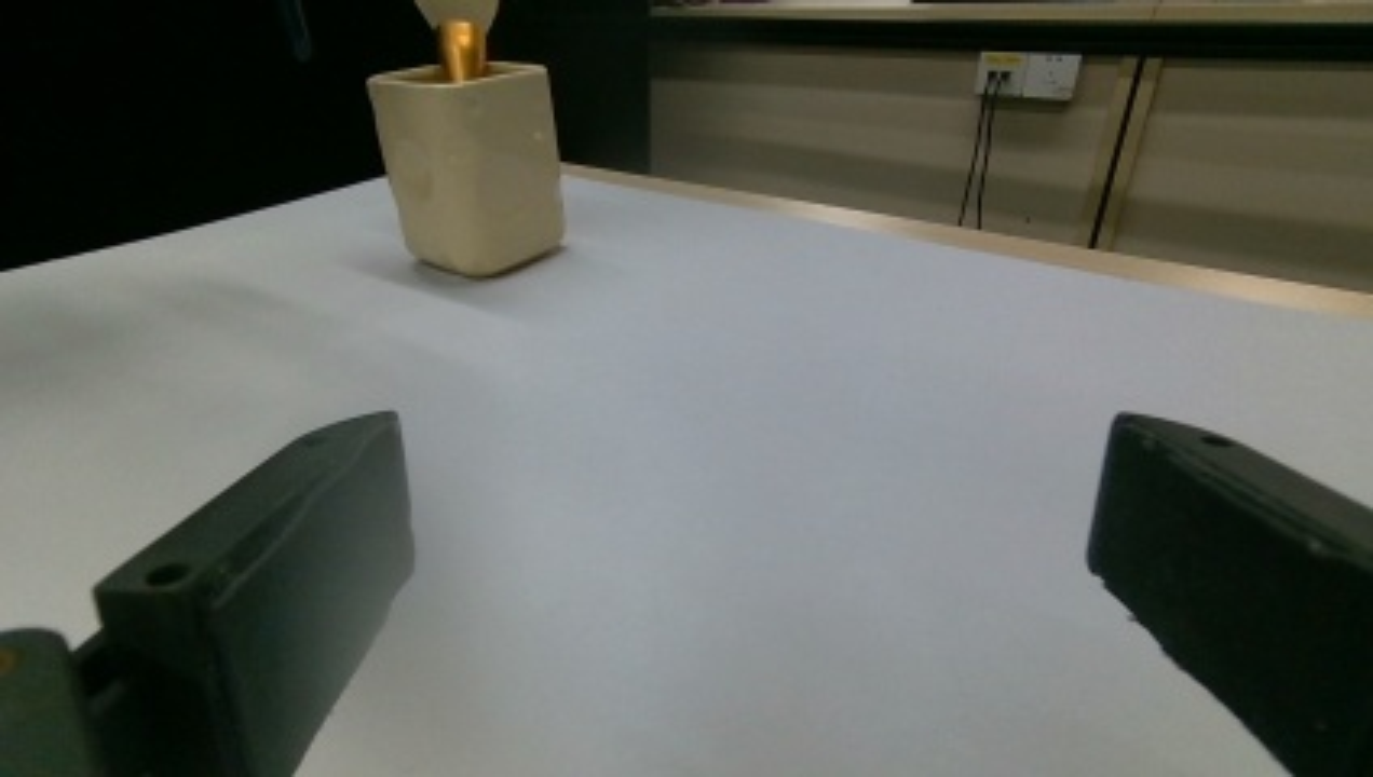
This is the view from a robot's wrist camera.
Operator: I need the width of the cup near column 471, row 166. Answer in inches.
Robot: About 3.8 in.
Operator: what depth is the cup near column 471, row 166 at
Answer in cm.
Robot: Depth: 37.7 cm.
